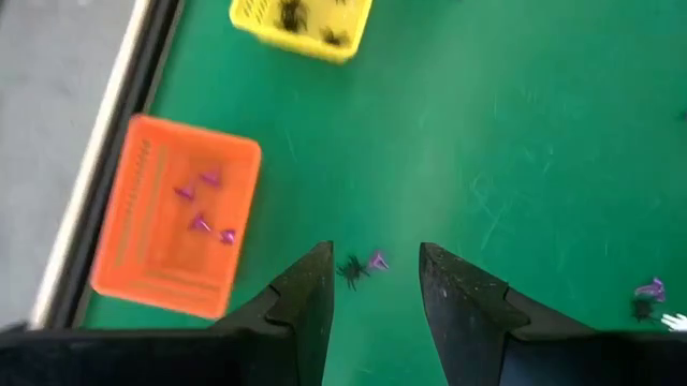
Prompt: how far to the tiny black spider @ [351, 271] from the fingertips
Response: Measured from the fingertips, the tiny black spider @ [351, 271] is 9.6 inches away.

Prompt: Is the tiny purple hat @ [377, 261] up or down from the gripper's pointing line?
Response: To aim directly at the tiny purple hat @ [377, 261], the end effector must shift, in its own frame, down.

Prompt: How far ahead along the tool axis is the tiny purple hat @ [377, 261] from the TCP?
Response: The approach-axis offset between the TCP and the tiny purple hat @ [377, 261] is 8.2 inches.

